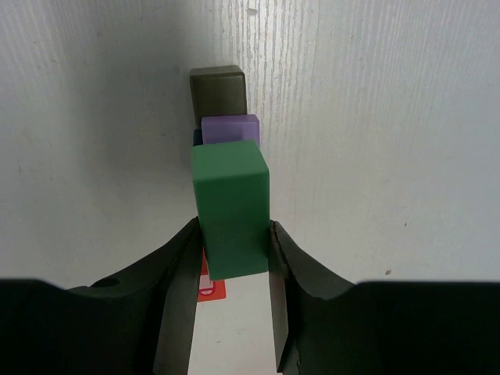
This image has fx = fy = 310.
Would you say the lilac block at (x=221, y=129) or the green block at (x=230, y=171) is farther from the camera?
the lilac block

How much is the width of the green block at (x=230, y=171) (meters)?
0.030 meters

